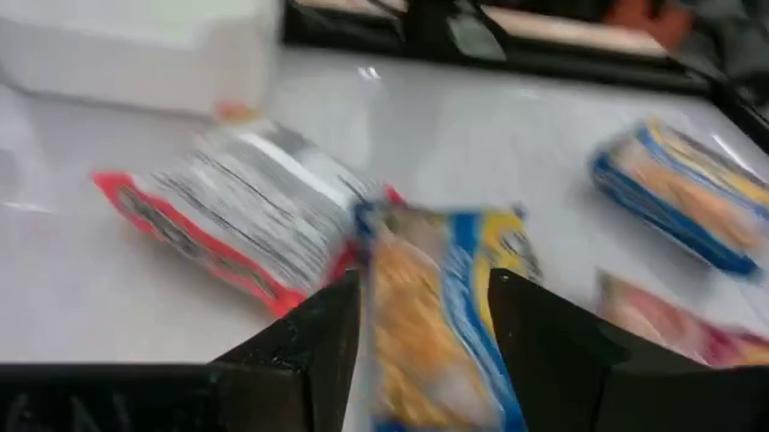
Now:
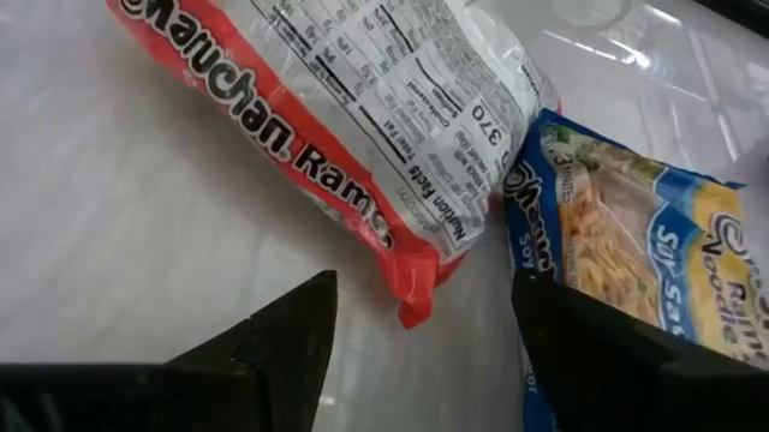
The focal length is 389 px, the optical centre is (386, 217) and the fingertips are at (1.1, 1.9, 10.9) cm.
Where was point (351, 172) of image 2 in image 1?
[244, 264]
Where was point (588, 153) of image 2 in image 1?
[391, 219]
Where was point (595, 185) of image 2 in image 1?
[401, 234]
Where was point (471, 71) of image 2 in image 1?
[300, 194]
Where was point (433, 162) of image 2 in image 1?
[285, 249]
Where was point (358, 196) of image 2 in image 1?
[250, 274]
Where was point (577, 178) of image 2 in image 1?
[385, 235]
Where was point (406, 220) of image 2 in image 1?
[280, 282]
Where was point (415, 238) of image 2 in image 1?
[285, 289]
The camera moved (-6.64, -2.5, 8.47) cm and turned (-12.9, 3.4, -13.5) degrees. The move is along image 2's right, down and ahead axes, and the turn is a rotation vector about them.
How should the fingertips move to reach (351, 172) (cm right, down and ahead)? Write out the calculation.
In image 1: (244, 264)
Lens distortion: small
With the camera's turn undone = (244, 264) rotated by (12.9, -3.4, 13.5) degrees = (219, 138)
Parallax in x = 219 - 351 = -132 px
Pixels from centre = 219 - 386 = -167 px
Depth = (focal length · move right - pixels from centre · move ahead) / parallax = (389 · (-6.64) - (-167) · 8.47) / (-132) = (-2582.96 - (-1414.49)) / (-132) = -1168.47 / (-132) = 8.9 cm
Right of the camera = (x - centre x) · depth / focal length = (351 - 386) · 8.9 / 389 = -0.8 cm
Down from the camera = (y - centre y) · depth / focal length = (172 - 217) · 8.9 / 389 = -1.0 cm
Offset = (right, down, depth) - fingertips = (-0.8, -1.0, 8.9) - (1.1, 1.9, 10.9) = (-1.9, -2.9, -2.0) cm
Would the fingertips close on that exact spot? no
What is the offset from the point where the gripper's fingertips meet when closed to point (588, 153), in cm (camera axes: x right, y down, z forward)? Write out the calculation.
In image 1: (391, 219)
Lens distortion: small
With the camera's turn undone = (391, 219) rotated by (12.9, -3.4, 13.5) degrees = (378, 129)
Parallax in x = 378 - 588 = -210 px
Pixels from centre = 378 - 386 = -8 px
Depth = (focal length · move right - pixels from centre · move ahead) / parallax = (389 · (-6.64) - (-8) · 8.47) / (-210) = (-2582.96 - (-67.76)) / (-210) = -2515.2 / (-210) = 12.0 cm
Right of the camera = (x - centre x) · depth / focal length = (588 - 386) · 12.0 / 389 = 6.2 cm
Down from the camera = (y - centre y) · depth / focal length = (153 - 217) · 12.0 / 389 = -2.0 cm
Offset = (right, down, depth) - fingertips = (6.2, -2.0, 12.0) - (1.1, 1.9, 10.9) = (5.1, -3.9, 1.1) cm
Would the fingertips close on that exact spot? no
